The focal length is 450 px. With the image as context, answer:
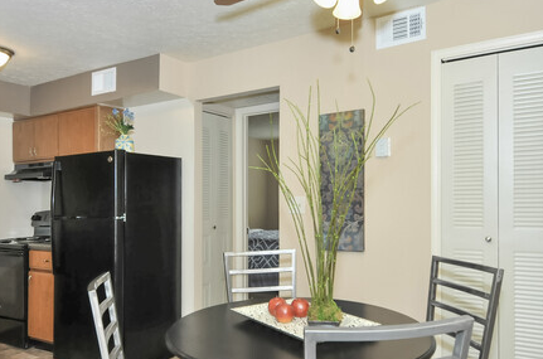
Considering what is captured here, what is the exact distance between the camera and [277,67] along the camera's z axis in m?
3.48

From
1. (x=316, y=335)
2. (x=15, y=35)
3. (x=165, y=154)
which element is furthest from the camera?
(x=165, y=154)

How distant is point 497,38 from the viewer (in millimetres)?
2735

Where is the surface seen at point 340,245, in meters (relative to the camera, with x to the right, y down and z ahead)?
(0.48, 0.46, 3.12)

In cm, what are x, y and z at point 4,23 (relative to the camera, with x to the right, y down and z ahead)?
(-178, -104, 292)

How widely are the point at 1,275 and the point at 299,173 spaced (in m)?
2.95

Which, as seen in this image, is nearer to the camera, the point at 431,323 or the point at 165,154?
the point at 431,323

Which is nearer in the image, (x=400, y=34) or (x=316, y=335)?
(x=316, y=335)

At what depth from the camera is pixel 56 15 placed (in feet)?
9.34

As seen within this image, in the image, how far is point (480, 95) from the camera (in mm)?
2779

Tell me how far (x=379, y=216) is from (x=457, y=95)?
867 millimetres

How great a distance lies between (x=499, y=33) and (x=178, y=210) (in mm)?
2616

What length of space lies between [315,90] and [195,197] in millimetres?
1378

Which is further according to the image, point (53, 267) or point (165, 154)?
point (165, 154)

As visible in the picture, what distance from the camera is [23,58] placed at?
3.59 metres

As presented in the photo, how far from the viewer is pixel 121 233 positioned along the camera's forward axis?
3.19 m

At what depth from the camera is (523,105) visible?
267 cm

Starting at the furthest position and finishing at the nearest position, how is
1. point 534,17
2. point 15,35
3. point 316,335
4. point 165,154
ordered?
1. point 165,154
2. point 15,35
3. point 534,17
4. point 316,335

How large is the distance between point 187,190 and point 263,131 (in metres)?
1.31

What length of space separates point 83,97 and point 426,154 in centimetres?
298

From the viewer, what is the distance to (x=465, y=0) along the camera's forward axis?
284 cm

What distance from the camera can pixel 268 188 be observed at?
477 centimetres

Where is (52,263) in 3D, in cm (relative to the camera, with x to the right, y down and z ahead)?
(-184, 71, 356)
